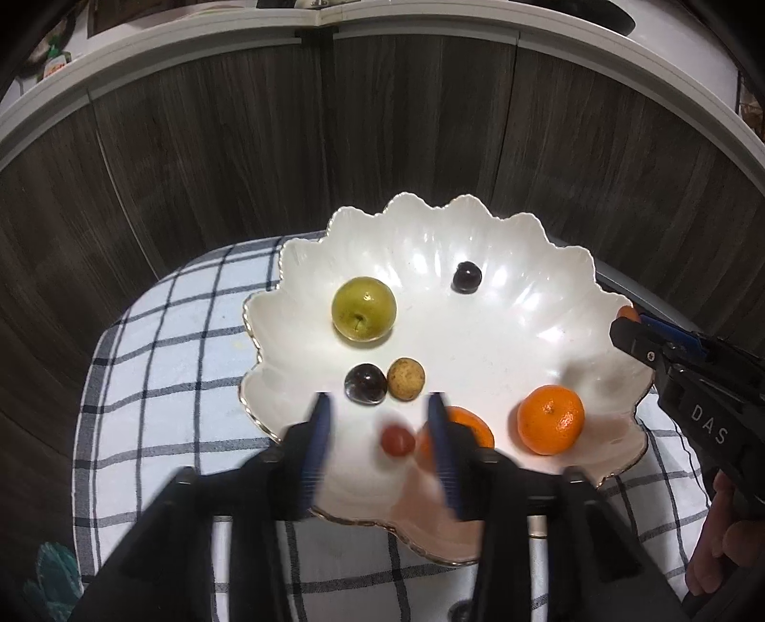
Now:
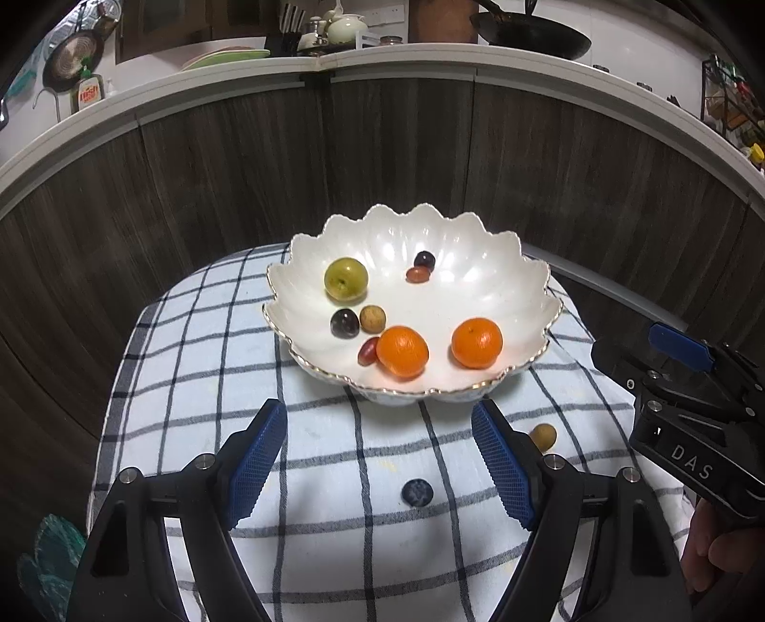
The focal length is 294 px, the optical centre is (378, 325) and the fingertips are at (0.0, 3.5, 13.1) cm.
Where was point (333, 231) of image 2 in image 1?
[342, 233]
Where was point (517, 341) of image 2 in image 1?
[595, 413]
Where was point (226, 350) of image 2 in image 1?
[199, 412]
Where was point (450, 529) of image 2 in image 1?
out of view
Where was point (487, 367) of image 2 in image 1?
[562, 453]
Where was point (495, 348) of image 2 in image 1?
[578, 432]
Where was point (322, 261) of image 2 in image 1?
[328, 282]
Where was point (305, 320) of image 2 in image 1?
[304, 378]
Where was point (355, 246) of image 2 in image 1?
[374, 255]
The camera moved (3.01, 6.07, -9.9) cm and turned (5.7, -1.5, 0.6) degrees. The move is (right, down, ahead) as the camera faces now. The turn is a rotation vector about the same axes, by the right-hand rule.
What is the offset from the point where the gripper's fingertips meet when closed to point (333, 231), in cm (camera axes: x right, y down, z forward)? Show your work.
Match in image 1: (342, 233)
Lens distortion: small
Without the rotation = (342, 233) rotated by (-5.7, 1.5, -0.6) degrees = (350, 265)
Shift in y = 265 - 231 = 34 px
Pixels from centre = 265 - 325 = -60 px
Depth = (focal length * move down - pixels from centre * move ahead) / shift = (294 * 6.07 - (-60) * (-9.9)) / 34 = (1784.58 - 594) / 34 = 1190.58 / 34 = 35.0 cm
Right of the camera: about -5.7 cm
Down from the camera: about -11.7 cm
Offset = (right, down, depth) - fingertips = (-5.7, -11.7, 35.0) - (0.0, 3.5, 13.1) = (-5.7, -15.2, 21.9) cm
Between the fingers? no
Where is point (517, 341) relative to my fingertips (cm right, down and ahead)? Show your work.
Match in image 1: (595, 413)
Lens distortion: too large to triangulate
Depth: about 24.9 cm
Right of the camera: about 12.7 cm
Down from the camera: about 1.5 cm
Offset = (right, down, depth) - fingertips = (12.7, 1.5, 24.9) - (0.0, 3.5, 13.1) = (12.7, -2.0, 11.8) cm
Between the fingers? no
